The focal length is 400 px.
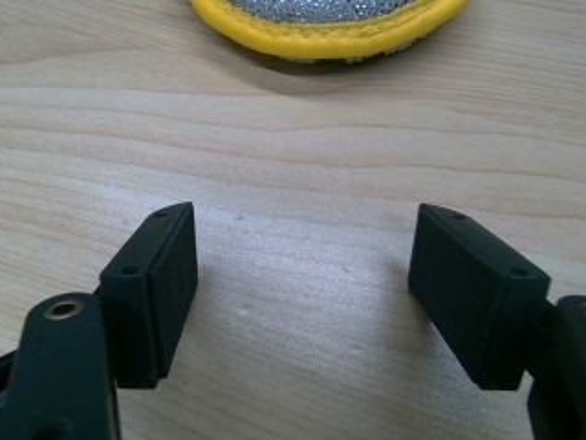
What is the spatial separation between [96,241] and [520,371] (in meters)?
0.107

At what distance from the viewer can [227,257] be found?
11.1cm

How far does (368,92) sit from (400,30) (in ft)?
0.072

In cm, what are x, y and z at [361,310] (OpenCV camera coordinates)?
(1.8, 2.4, 10.6)

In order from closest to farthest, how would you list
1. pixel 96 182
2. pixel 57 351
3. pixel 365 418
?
1. pixel 57 351
2. pixel 365 418
3. pixel 96 182

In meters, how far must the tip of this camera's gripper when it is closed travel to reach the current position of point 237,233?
0.019

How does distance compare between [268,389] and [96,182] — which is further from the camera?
[96,182]

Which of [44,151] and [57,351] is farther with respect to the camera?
[44,151]

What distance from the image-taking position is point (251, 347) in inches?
3.95

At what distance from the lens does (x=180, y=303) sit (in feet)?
0.261

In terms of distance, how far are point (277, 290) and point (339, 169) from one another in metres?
0.044

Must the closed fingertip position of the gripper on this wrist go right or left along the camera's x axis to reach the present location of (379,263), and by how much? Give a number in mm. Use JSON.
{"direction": "right", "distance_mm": 21}

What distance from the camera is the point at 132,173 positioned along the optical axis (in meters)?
0.123

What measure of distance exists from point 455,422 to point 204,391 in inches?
2.35

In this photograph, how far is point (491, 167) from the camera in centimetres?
13.1

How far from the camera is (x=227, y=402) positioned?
3.70 inches

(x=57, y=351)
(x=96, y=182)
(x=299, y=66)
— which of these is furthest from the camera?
(x=299, y=66)

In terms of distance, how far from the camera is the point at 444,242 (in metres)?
0.082

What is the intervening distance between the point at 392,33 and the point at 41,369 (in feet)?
0.432

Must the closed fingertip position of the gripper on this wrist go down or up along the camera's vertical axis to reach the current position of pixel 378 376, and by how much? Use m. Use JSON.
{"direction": "down", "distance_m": 0.032}

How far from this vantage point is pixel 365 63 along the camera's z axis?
0.151 metres

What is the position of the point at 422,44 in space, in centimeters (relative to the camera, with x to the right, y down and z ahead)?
(5.0, -6.8, 15.8)

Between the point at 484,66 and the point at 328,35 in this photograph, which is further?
the point at 484,66

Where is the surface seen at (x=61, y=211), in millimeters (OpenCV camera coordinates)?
(-70, -2, 115)

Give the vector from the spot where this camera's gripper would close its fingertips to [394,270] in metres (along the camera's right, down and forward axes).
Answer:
(0.025, 0.008, -0.001)

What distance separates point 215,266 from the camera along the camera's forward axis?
110mm

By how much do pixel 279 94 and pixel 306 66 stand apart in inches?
0.69
